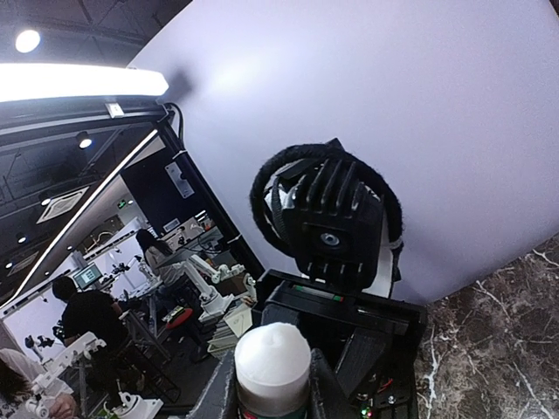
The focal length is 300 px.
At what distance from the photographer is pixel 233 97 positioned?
0.646 m

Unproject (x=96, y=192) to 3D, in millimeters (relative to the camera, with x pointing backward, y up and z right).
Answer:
(-4422, 295, -2921)

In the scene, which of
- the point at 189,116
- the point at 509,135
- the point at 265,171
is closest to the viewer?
the point at 265,171

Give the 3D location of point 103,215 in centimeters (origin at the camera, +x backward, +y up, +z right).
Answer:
(-451.6, -8.5, -283.1)

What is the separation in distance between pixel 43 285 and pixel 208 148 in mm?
3055

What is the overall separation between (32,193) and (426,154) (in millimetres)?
4782

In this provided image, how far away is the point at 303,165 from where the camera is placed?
0.383 feet

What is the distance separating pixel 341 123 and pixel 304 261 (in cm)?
53.2

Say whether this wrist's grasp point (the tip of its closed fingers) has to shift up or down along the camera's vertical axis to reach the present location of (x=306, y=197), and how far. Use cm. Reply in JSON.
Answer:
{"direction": "up", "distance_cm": 5.6}

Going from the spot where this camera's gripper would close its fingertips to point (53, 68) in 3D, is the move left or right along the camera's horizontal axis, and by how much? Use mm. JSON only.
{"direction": "left", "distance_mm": 334}

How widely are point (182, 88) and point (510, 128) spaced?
2.526 ft

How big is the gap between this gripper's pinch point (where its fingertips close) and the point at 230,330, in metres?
0.834

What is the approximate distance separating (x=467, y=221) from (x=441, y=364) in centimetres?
32.2

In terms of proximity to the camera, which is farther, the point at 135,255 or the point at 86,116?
the point at 135,255

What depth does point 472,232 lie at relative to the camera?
1.910 feet

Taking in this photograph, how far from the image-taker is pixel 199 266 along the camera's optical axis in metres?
1.281

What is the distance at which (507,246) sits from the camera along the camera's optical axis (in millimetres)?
560

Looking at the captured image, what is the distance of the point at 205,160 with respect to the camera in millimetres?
710

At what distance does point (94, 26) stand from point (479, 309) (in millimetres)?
3321

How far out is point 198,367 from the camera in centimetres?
260.1

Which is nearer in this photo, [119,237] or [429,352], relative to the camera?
[429,352]

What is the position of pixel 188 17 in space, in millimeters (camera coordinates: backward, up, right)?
(-609, 469, -203)

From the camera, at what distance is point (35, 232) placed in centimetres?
366.1

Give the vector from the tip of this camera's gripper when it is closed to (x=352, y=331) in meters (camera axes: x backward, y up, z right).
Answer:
(-0.047, -0.010, 0.041)

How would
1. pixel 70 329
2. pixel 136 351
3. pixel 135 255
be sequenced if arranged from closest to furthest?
1. pixel 70 329
2. pixel 136 351
3. pixel 135 255

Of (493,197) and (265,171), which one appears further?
(493,197)

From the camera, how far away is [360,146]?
606 mm
